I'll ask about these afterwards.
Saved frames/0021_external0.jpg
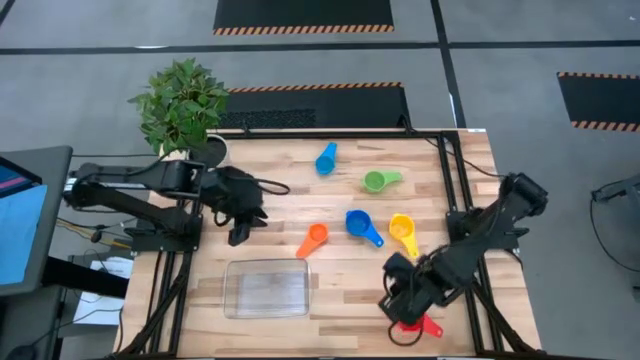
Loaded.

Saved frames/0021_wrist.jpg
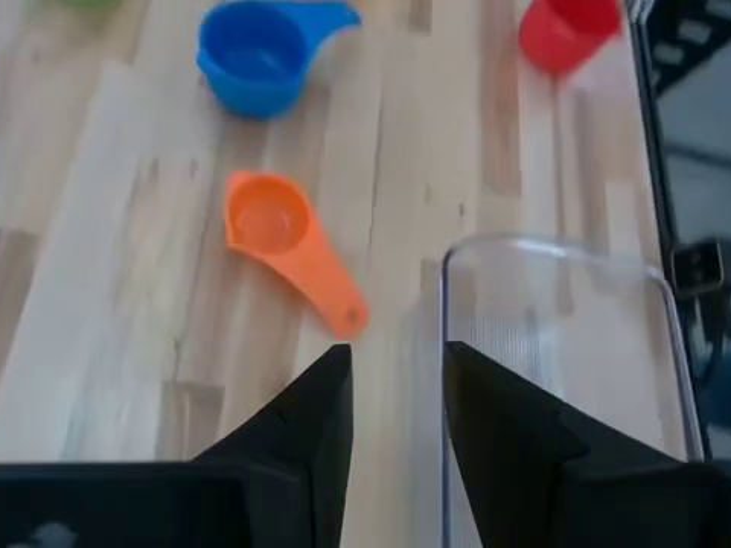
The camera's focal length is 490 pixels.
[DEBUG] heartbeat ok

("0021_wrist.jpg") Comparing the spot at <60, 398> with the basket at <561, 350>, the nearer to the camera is the spot at <60, 398>.
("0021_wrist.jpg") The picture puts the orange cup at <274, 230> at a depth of 0.35 meters.
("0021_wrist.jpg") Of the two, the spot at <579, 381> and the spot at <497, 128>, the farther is the spot at <497, 128>.
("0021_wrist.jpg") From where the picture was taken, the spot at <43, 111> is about 0.34 meters away.
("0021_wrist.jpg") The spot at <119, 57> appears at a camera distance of 0.37 meters.
